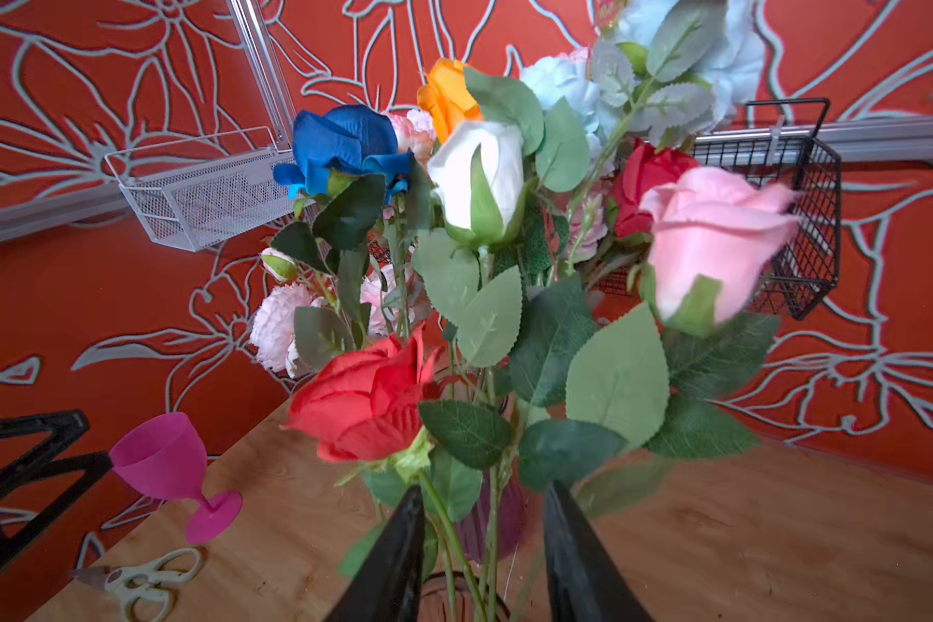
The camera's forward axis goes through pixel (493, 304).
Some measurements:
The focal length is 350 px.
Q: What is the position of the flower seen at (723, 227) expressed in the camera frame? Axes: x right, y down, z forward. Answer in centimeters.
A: (7.7, -2.2, 11.2)
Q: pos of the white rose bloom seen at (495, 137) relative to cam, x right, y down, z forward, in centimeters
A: (0.4, -6.8, 15.4)
